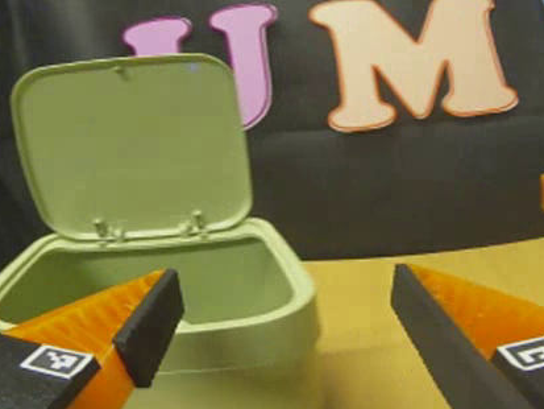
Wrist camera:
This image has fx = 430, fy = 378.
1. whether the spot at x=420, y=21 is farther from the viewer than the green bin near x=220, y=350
yes
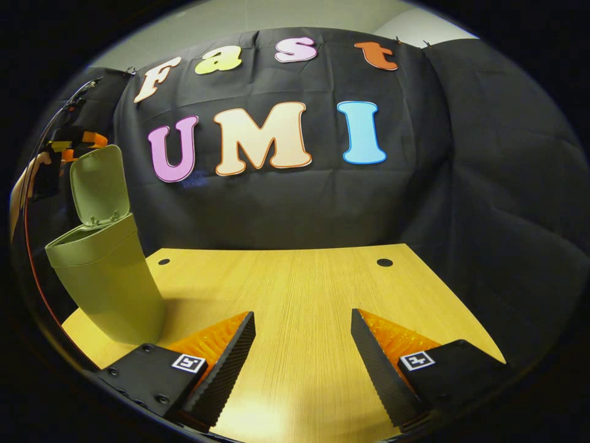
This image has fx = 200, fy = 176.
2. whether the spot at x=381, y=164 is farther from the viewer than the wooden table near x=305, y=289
yes
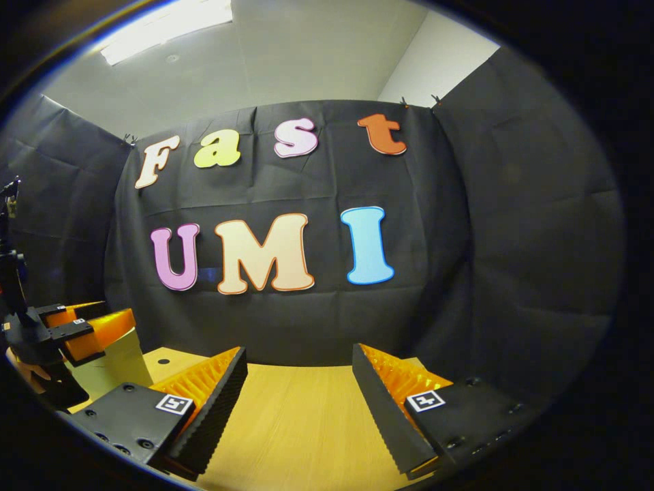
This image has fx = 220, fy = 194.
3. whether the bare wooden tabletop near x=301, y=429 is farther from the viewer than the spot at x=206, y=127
no
